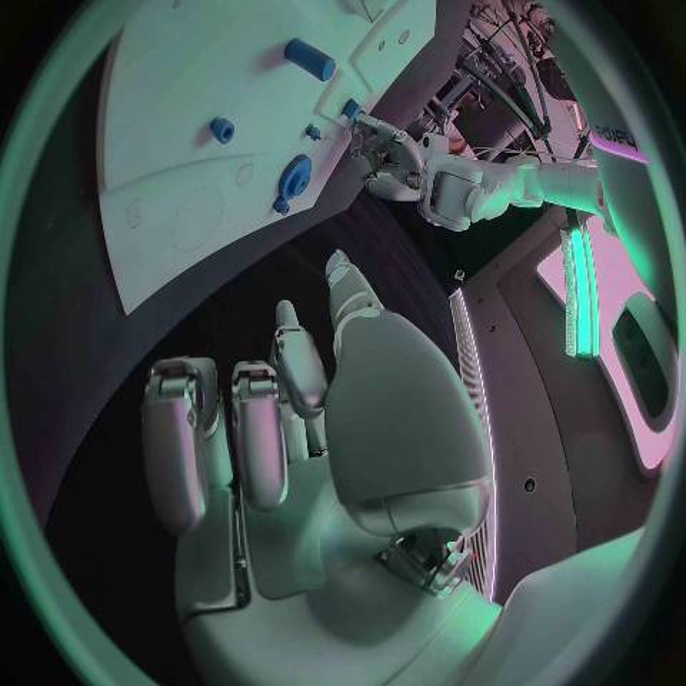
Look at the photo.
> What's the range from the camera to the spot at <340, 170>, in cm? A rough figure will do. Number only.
39
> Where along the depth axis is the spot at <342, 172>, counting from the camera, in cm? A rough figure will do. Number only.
40
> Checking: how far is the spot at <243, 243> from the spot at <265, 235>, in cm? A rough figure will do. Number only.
6
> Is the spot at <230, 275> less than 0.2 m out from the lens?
no
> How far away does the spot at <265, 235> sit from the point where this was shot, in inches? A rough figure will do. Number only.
13
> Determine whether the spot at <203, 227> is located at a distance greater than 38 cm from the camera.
no
